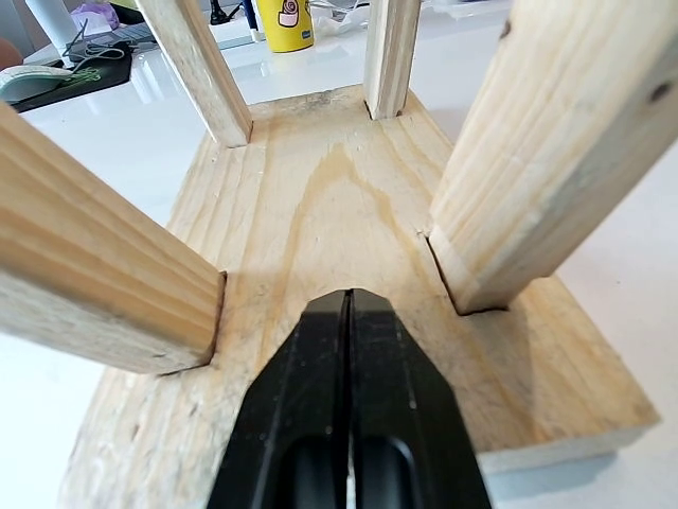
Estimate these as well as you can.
Q: What's the spatial distance between pixel (512, 356) and pixel (210, 438)? (in meters) No need to be exact. Digits only.
A: 0.08
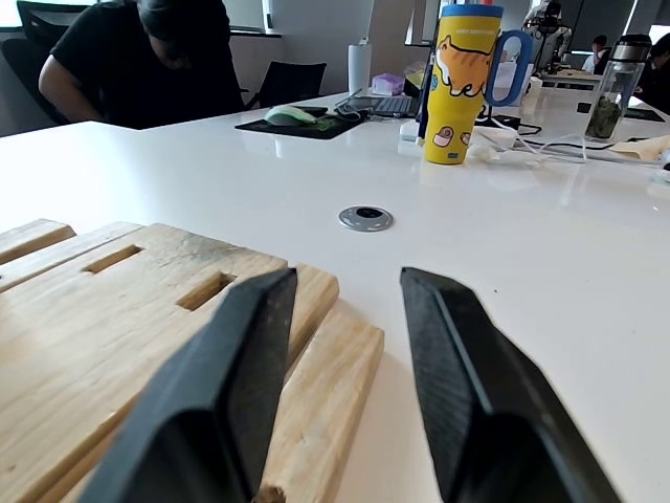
Q: What's the spatial distance between pixel (228, 190) and pixel (296, 483)? (in meters) No need to be exact. Digits only.
A: 0.36
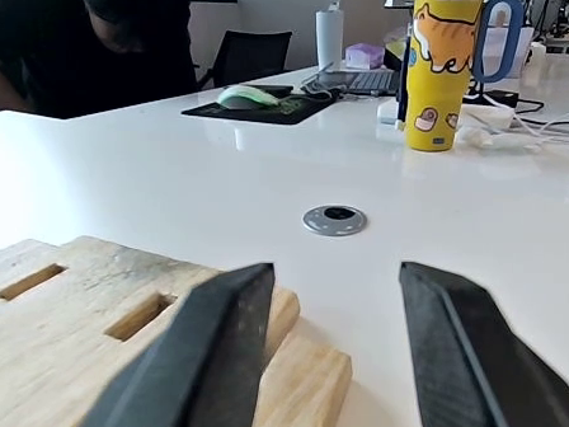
Q: What's the spatial distance between pixel (327, 357) and pixel (168, 197)? (in meters) No need to be exact. Digits only.
A: 0.29
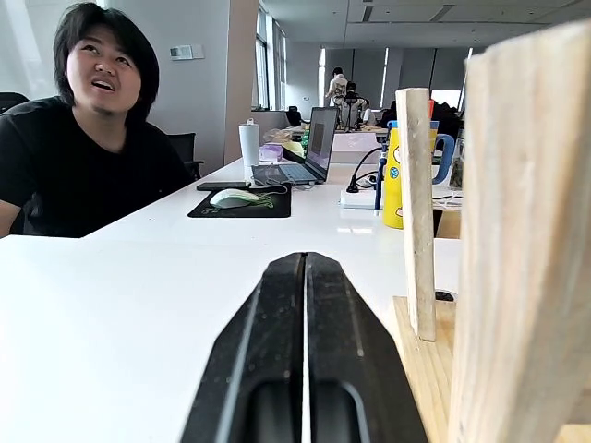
Q: What's the spatial distance between pixel (129, 89) and pixel (504, 323)? (in meters) No need to be exact. Digits only.
A: 0.92
